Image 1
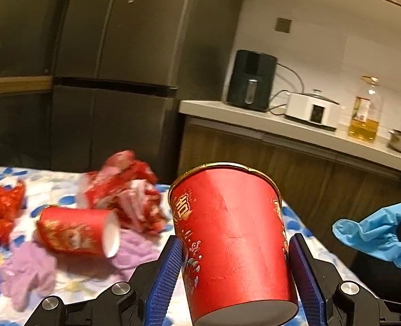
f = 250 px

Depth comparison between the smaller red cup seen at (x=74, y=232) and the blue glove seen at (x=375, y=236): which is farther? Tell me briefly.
The smaller red cup is further.

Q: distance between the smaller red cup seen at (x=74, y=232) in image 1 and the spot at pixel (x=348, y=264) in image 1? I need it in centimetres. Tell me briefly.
Just about 109.9 cm.

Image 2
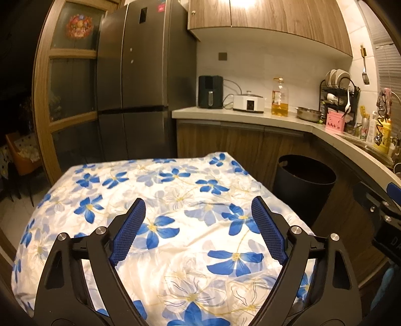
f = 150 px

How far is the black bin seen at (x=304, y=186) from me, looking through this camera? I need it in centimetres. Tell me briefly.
I'd say 33.6 cm.

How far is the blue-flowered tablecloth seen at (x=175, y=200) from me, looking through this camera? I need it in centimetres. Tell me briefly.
It's roughly 37.9 cm from the lens.

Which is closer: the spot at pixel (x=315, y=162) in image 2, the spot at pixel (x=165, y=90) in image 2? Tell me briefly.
The spot at pixel (x=315, y=162) in image 2, I think.

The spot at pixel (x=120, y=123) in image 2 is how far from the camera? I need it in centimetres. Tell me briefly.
It's roughly 107.3 cm from the lens.

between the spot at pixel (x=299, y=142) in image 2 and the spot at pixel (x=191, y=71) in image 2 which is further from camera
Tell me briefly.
The spot at pixel (x=191, y=71) in image 2, by depth.

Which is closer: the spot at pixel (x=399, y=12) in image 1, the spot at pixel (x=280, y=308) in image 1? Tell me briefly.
The spot at pixel (x=280, y=308) in image 1, it seems.

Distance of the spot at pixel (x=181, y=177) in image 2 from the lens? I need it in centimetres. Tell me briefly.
49.2 cm, roughly.

